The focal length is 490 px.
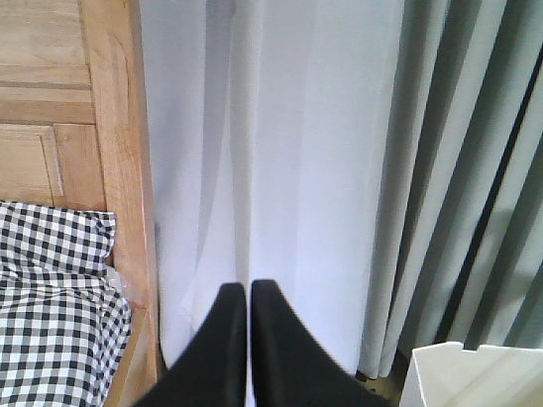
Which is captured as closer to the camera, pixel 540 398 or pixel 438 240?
pixel 540 398

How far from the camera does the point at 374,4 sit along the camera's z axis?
0.745 metres

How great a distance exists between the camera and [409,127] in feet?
2.997

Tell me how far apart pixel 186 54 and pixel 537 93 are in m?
0.607

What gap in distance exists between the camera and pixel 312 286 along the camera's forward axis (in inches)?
37.29

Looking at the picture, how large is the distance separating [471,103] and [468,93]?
23 mm

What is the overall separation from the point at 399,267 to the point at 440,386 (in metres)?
0.329

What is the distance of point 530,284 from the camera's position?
44.80 inches

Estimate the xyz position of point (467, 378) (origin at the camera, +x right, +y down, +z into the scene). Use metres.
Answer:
(0.298, 0.268, 0.784)

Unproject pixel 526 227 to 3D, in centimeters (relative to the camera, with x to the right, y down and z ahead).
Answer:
(52.9, 4.9, 106.6)

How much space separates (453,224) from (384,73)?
42.2 cm

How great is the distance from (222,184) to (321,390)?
0.807 metres

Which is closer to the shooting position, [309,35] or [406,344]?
[309,35]

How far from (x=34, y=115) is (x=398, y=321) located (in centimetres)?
88.0

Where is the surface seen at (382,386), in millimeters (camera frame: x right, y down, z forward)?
(277, 459, 1269)

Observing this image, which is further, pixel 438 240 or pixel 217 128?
pixel 438 240

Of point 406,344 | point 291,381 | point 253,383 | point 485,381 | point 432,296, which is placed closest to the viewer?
point 291,381

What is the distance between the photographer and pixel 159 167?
858 millimetres

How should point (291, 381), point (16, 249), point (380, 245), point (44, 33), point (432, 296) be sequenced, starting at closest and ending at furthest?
point (291, 381) → point (44, 33) → point (16, 249) → point (380, 245) → point (432, 296)

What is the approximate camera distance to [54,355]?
1.961 ft

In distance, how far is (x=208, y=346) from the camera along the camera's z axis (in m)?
0.087

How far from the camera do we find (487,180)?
3.212 feet

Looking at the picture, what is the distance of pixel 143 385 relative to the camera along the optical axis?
2.945ft
